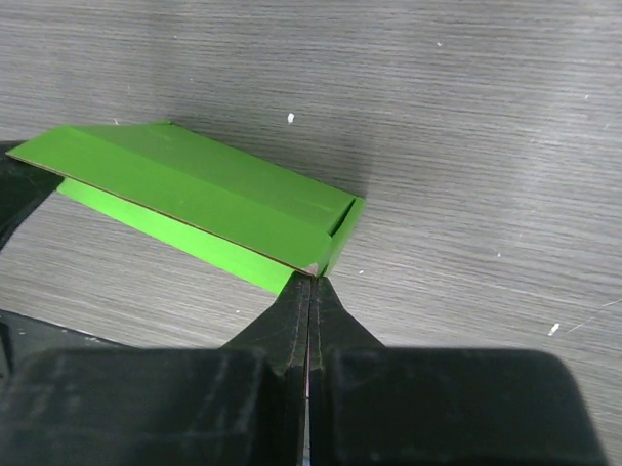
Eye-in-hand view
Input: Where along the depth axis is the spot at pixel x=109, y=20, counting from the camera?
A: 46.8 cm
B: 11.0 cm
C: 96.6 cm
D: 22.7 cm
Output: D
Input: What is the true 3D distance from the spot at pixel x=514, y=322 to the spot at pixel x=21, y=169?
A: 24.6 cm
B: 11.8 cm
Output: A
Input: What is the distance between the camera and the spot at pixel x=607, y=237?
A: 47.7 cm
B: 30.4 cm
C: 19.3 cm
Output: C
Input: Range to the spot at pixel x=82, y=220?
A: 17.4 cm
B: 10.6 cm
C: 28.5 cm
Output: C
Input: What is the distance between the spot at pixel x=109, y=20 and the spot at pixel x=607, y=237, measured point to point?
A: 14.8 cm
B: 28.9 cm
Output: B
